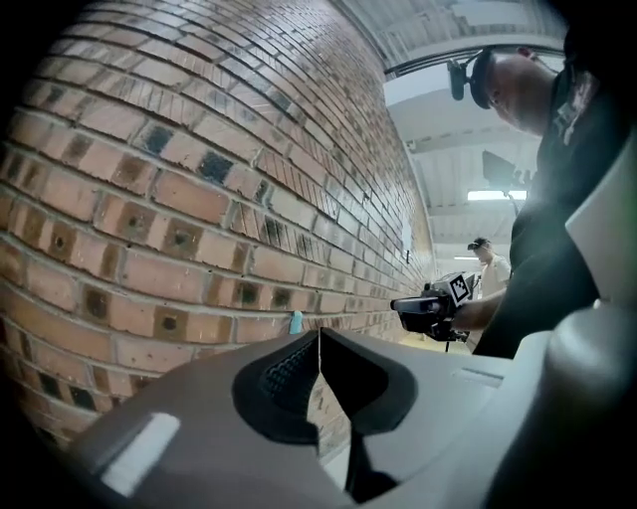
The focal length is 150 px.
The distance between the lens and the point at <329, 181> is 38.5 cm.
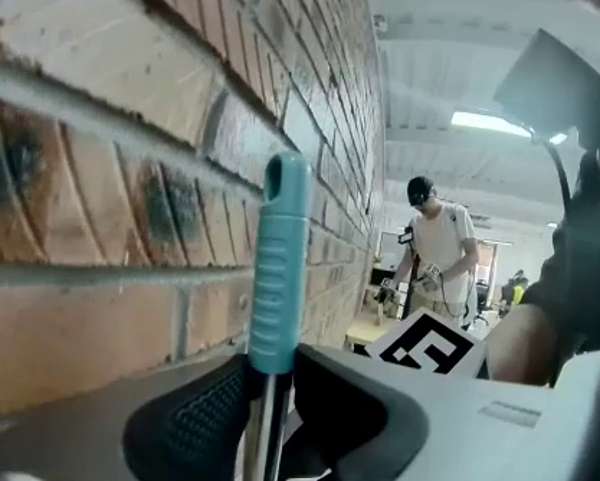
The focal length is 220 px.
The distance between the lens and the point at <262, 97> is 15.2 cm.
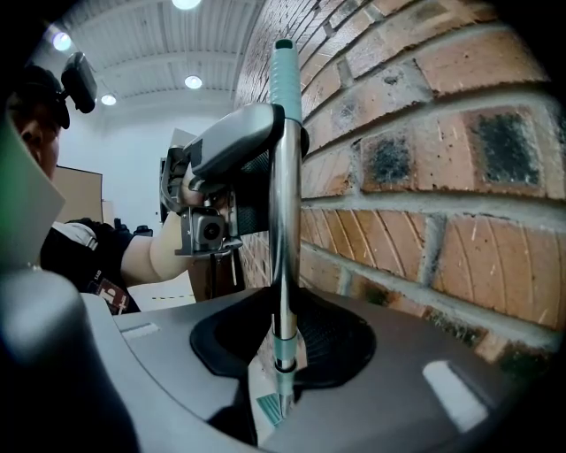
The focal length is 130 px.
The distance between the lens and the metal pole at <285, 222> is 9.0 cm.
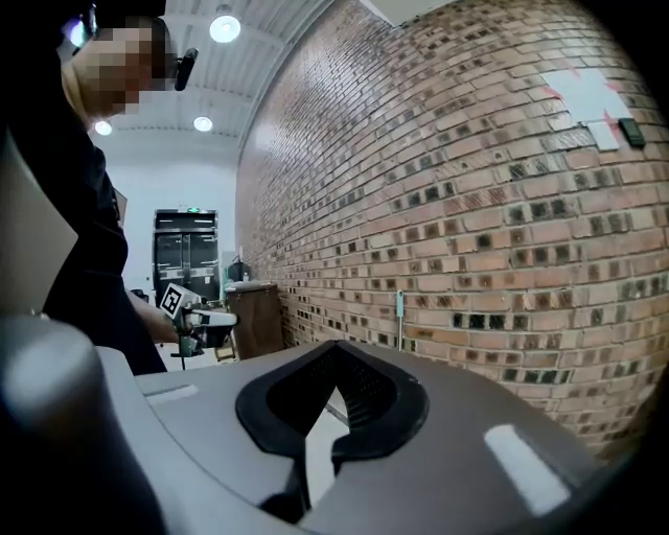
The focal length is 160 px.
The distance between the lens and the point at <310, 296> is 107.9 cm.
